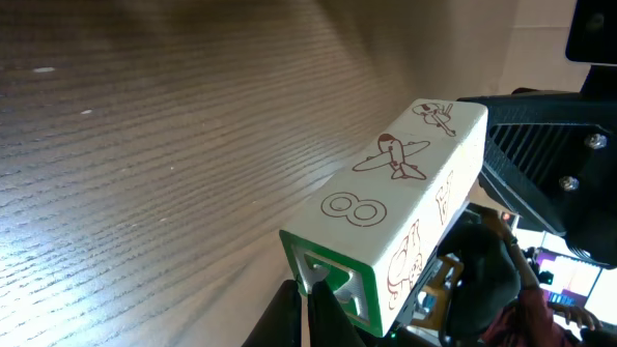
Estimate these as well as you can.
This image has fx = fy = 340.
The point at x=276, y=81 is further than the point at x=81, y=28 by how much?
8.0 cm
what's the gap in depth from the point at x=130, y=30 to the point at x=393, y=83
18.9 cm
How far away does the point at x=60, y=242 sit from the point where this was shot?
12.4 cm
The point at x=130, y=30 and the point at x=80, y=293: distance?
10.6 cm
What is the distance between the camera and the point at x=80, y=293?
13.4 cm
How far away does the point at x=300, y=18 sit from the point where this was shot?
19.5 cm
